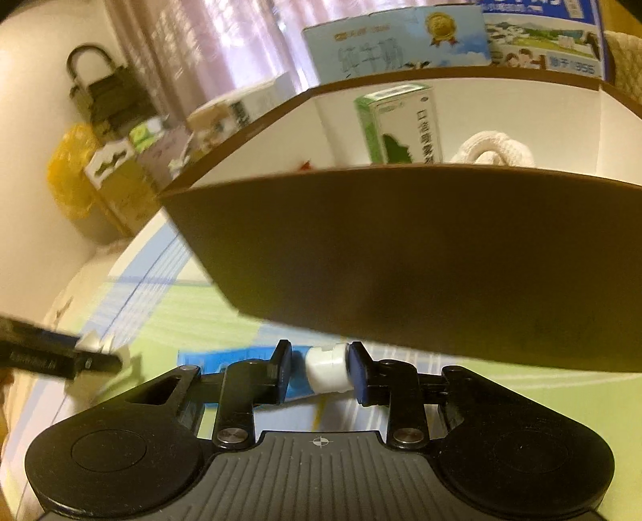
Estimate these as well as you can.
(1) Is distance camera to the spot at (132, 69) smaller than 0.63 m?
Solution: No
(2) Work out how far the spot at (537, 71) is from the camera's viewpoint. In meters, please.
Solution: 0.183 m
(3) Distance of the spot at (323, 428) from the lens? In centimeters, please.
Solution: 15.6 cm
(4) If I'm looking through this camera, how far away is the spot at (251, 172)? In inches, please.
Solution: 9.6 in
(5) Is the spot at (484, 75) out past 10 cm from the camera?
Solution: Yes
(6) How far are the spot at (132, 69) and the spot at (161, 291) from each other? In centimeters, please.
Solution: 199.5 cm
